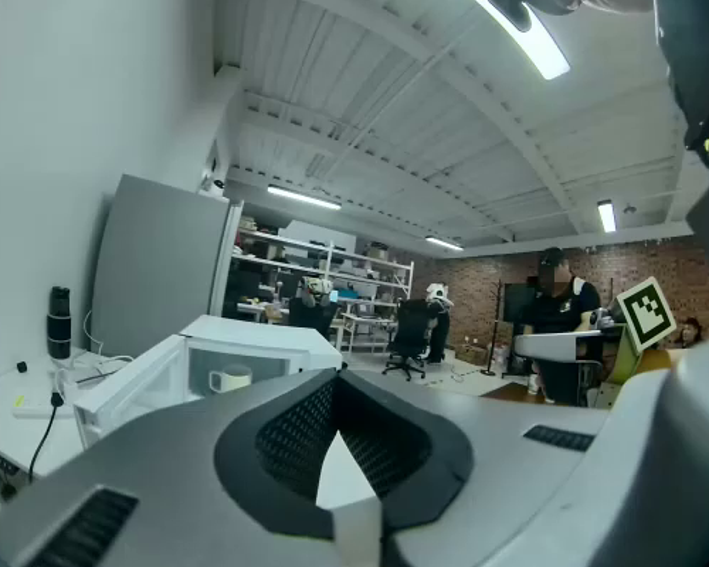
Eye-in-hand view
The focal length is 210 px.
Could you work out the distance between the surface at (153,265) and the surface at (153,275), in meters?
Roughly 0.039 m
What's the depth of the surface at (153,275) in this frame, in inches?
Roughly 25.5 in
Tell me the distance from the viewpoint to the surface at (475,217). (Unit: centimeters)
Roughly 347.8 cm
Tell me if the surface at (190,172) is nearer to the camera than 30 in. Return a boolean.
False
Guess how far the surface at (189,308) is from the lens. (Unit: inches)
Roughly 29.2 in
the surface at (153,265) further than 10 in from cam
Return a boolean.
True
